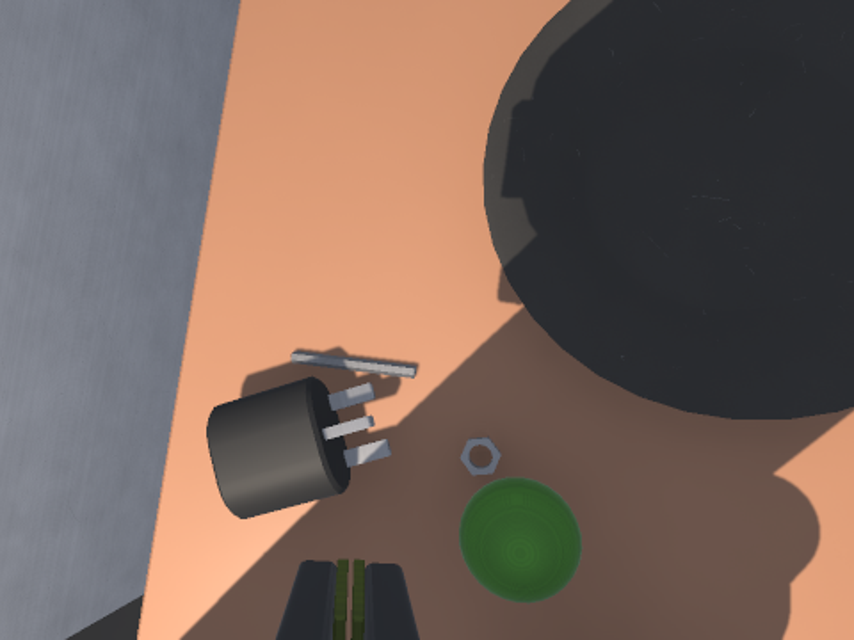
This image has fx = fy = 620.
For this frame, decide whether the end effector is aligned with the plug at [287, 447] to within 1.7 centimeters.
No.

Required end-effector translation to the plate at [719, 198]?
12.8 centimeters to the right, 7.3 centimeters up, 12.3 centimeters forward.

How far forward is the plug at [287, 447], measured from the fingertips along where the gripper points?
10.2 centimeters.

